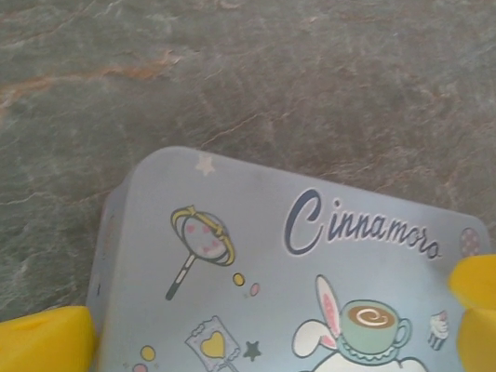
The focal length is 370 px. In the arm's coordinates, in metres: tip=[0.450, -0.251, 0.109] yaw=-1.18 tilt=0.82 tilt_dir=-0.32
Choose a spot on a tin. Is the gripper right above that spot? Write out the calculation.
Tin: at (286, 309)
Where the gripper would land: (242, 314)
Error right in the picture ≈ 0.015 m
Error up in the picture ≈ 0.000 m
Picture right, in the arm's axes = (cos(yaw), sin(yaw)) = (cos(-1.18), sin(-1.18)) = (0.381, -0.925)
Picture up, in the arm's axes = (-sin(yaw), cos(yaw)) = (0.925, 0.381)
Move = error right * picture right + error up * picture up = 0.015 * (0.381, -0.925) + 0.000 * (0.925, 0.381) = (0.006, -0.014) m
Target = tip + move = (0.450, -0.251) + (0.006, -0.014) = (0.456, -0.265) m
Length of the move = sqrt(0.006^2 + (-0.014)^2) = 0.015 m
Lined up (within 0.02 m)? 0.015 < 0.02, so yes
